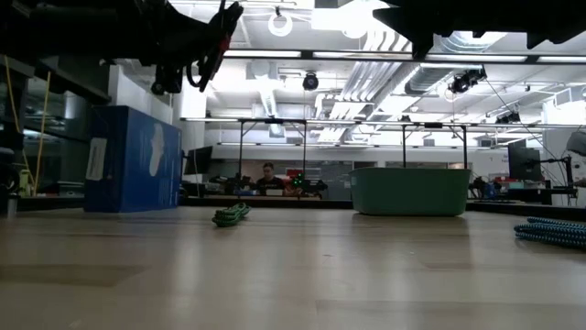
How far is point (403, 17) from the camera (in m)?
0.411
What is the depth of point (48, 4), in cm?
33.1
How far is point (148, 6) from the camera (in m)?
0.323
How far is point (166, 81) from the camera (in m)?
0.411
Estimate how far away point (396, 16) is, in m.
0.410
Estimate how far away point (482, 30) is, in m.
0.389
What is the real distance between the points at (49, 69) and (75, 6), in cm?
7.9
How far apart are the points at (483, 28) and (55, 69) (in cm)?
53.5
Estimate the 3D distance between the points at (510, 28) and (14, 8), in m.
0.594
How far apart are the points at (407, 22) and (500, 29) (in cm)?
11.5
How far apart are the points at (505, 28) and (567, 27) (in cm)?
7.4
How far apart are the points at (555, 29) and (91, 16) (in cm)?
54.0
